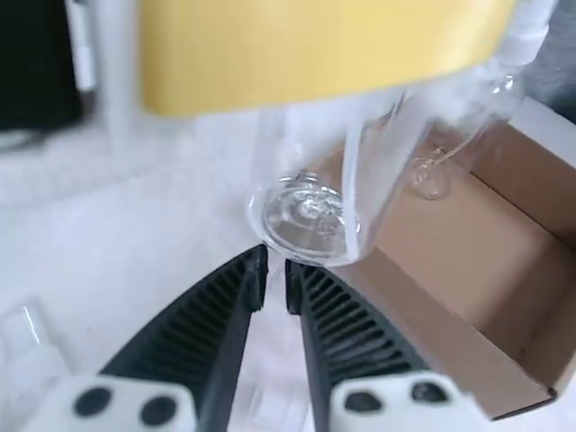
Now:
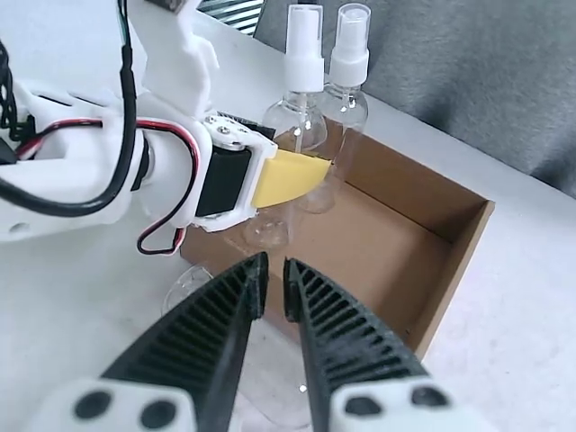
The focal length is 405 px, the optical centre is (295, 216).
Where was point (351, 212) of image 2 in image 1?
[468, 206]
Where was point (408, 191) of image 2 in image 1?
[543, 192]
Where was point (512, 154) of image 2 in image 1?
out of view
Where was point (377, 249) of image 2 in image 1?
[495, 251]
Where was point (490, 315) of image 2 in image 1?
out of view
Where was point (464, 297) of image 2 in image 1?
out of view
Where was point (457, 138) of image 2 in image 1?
out of view
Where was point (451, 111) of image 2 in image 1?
out of view
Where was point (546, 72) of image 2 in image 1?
out of view
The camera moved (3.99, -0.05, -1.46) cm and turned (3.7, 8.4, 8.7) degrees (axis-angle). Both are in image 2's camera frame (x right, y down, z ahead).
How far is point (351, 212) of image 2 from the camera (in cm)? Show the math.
In image 1: (468, 206)
Lens distortion: small
With the camera's turn undone = (468, 206) rotated by (-3.7, -8.4, -8.7) degrees = (400, 212)
Parallax in x = 400 − 351 = 49 px
Pixels from centre = 400 − 295 = 105 px
Depth = (focal length × move right − pixels from centre × move ahead) / parallax = (405 × 3.99 − 105 × (-1.46)) / 49 = (1615.95 − (-153.3)) / 49 = 1769.25 / 49 = 36.1 cm
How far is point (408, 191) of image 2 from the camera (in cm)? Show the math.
In image 1: (543, 192)
Lens distortion: small
With the camera's turn undone = (543, 192) rotated by (-3.7, -8.4, -8.7) degrees = (463, 189)
Parallax in x = 463 − 408 = 55 px
Pixels from centre = 463 − 295 = 168 px
Depth = (focal length × move right − pixels from centre × move ahead) / parallax = (405 × 3.99 − 168 × (-1.46)) / 55 = (1615.95 − (-245.28)) / 55 = 1861.23 / 55 = 33.8 cm
